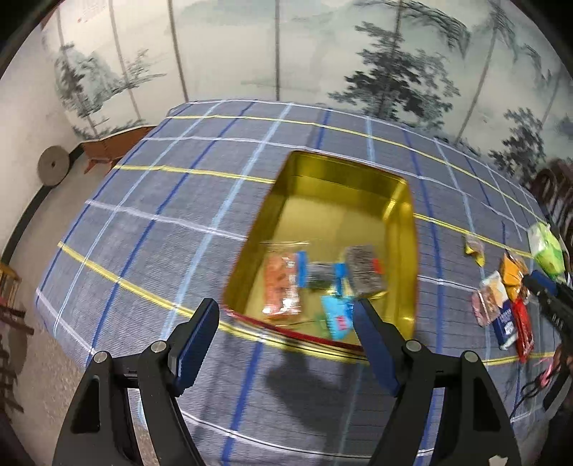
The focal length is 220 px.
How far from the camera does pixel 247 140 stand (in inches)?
15.68

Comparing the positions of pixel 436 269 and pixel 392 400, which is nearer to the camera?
pixel 392 400

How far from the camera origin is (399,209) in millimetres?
289

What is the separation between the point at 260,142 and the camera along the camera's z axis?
15.46 inches

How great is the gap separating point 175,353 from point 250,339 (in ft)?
0.486

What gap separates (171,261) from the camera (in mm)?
251

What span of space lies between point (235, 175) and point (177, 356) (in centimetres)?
31.3

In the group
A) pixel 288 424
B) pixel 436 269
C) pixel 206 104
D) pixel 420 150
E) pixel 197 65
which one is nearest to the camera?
pixel 288 424

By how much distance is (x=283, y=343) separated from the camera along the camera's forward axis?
0.669ft

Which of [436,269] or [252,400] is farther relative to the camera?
[436,269]

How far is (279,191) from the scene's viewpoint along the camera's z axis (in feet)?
0.934

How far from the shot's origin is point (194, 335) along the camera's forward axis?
3.18 inches

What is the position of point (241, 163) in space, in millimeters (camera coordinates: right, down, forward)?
(-75, -136, 355)

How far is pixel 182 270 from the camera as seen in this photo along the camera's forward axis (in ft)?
0.805

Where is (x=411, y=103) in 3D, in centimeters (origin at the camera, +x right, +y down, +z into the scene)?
(57.5, -64.1, 73.6)

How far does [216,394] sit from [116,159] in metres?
2.001

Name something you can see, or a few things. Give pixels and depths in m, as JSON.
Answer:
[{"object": "cloth", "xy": [150, 251], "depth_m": 0.258}]

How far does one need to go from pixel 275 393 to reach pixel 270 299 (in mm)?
96
